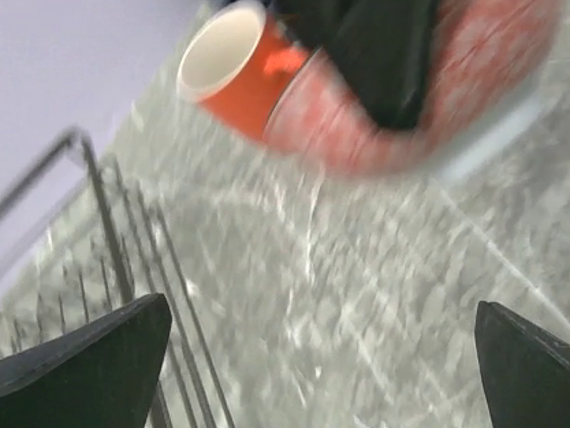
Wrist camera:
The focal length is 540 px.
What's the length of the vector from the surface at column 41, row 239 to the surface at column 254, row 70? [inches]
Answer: 16.5 inches
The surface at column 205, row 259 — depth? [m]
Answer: 0.474 meters
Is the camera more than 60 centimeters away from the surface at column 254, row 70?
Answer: no
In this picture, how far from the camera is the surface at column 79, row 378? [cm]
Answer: 10.3 centimeters
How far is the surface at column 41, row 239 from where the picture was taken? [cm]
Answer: 67.5 centimeters
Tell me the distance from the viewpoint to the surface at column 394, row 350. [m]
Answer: 0.325 meters
